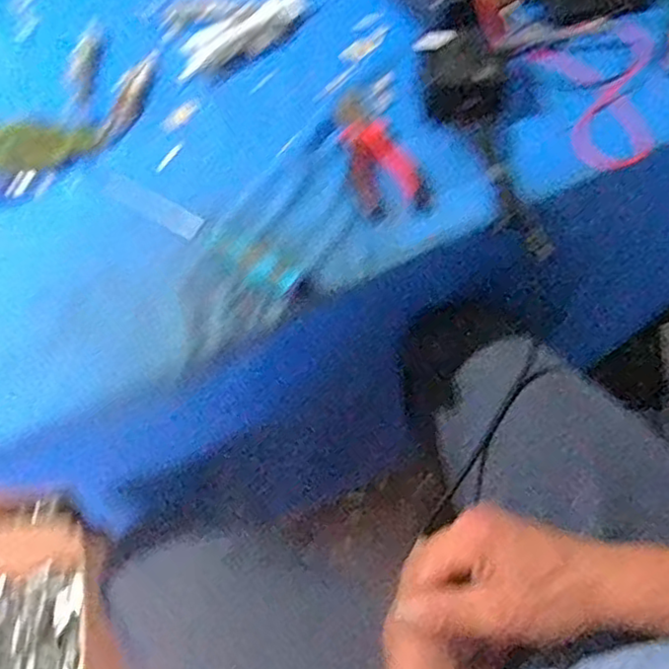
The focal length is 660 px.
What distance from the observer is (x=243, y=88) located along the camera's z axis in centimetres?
64.7

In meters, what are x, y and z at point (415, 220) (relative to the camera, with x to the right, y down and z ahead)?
(0.067, -0.093, 0.538)

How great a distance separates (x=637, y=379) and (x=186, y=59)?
811 millimetres

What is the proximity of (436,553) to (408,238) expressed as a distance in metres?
0.249

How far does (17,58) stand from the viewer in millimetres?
685

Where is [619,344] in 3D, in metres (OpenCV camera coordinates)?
(0.444, 0.016, 1.033)

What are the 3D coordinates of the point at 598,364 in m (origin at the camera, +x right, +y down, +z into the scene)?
(0.413, 0.047, 1.038)

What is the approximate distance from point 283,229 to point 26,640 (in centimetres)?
78.1

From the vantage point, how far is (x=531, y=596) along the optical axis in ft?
1.193

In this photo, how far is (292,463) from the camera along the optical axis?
2.010 feet

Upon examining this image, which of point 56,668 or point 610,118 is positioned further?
point 56,668

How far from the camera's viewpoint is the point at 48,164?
58.6 cm

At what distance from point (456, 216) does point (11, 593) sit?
0.871 metres

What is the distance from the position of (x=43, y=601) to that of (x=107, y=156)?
708 millimetres

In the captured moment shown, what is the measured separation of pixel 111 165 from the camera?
59.3 cm

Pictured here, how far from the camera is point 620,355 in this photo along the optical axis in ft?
3.412

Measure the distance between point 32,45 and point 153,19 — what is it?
0.433 feet

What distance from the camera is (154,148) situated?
607 mm

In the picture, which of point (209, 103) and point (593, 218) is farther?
point (593, 218)

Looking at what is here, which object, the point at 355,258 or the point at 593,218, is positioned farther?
the point at 593,218

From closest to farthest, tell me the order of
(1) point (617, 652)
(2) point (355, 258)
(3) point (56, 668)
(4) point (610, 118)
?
(1) point (617, 652) < (2) point (355, 258) < (4) point (610, 118) < (3) point (56, 668)

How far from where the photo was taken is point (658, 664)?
354 millimetres

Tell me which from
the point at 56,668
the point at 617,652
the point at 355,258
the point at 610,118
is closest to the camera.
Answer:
the point at 617,652
